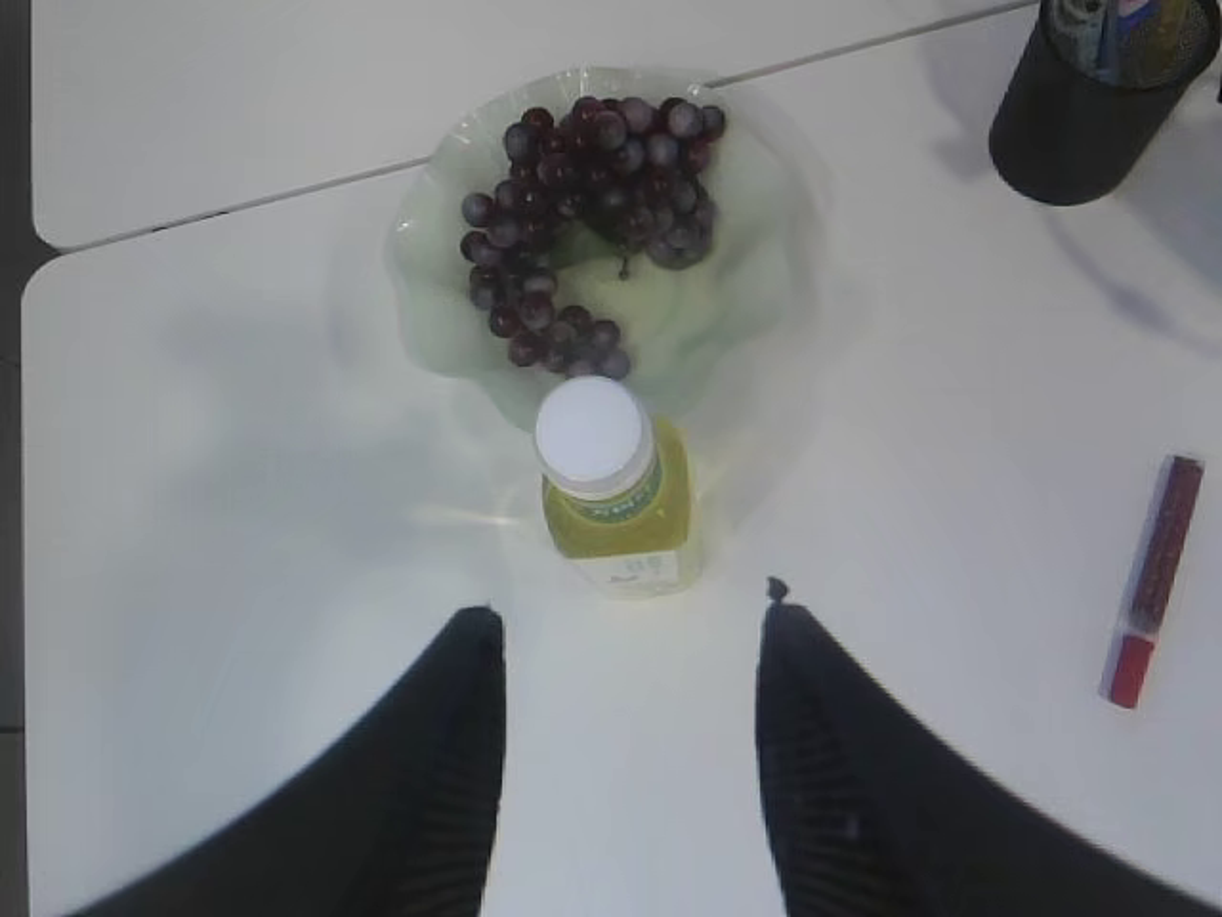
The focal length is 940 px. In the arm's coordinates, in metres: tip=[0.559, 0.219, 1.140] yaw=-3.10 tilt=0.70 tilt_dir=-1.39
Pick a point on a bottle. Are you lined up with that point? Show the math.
Bottle: at (606, 488)
Going straight down, the gripper lands at: (704, 728)
Offset right in the image ≈ -0.026 m
Offset up in the image ≈ 0.074 m
Image right, in the arm's axes = (cos(yaw), sin(yaw)) = (cos(-3.10), sin(-3.10)) = (-0.999, -0.042)
Image up, in the arm's axes = (-sin(yaw), cos(yaw)) = (0.042, -0.999)
Move = offset right × image right + offset up × image up = -0.026 × (-0.999, -0.042) + 0.074 × (0.042, -0.999) = (0.029, -0.073) m
Goal = tip + move = (0.559, 0.219) + (0.029, -0.073) = (0.588, 0.146) m
Distance to move = √(0.029² + (-0.073)²) = 0.079 m
Lined up (within 0.02 m)? 0.079 ≥ 0.02, so no
